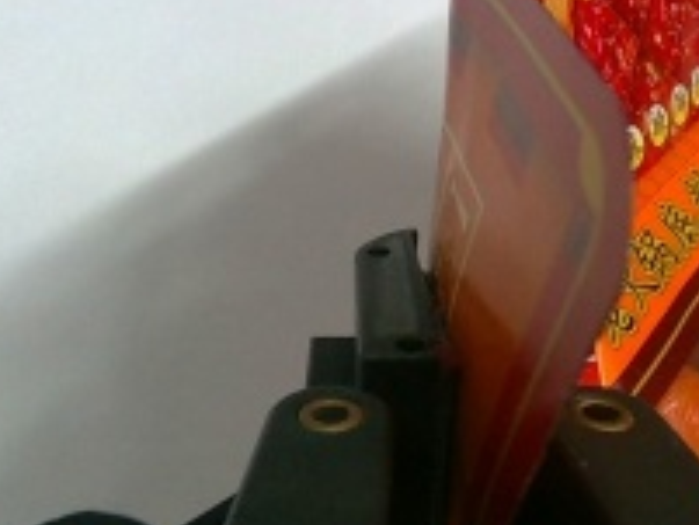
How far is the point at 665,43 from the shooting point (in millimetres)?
153

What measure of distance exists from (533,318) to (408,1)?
0.689ft

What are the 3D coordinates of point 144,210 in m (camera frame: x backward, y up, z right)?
(-0.186, 0.013, -0.050)

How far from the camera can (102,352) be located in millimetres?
164

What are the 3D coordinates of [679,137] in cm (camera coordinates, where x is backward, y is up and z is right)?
(-16.6, 2.7, 7.3)

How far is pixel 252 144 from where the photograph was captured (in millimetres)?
207

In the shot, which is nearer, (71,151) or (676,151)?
(676,151)

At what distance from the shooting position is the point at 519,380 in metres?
0.073

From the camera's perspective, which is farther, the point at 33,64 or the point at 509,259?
the point at 33,64

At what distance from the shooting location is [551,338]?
0.068 m

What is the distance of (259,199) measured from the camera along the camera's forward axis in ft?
0.648

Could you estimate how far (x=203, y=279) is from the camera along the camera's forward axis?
0.180 metres

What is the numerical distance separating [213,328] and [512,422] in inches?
4.37

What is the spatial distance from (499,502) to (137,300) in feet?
0.380

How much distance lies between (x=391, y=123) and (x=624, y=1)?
0.099m

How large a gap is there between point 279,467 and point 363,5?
0.211 m

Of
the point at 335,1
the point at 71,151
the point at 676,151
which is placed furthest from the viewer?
the point at 335,1

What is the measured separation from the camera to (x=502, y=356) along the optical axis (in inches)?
3.00

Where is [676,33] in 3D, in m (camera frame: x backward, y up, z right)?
(-0.156, 0.047, 0.067)

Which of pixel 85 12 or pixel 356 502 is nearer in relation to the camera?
pixel 356 502

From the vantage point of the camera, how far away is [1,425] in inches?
5.92

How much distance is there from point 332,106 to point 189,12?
0.052 metres

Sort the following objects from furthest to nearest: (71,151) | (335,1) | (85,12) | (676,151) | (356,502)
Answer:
(335,1) > (85,12) > (71,151) > (676,151) > (356,502)
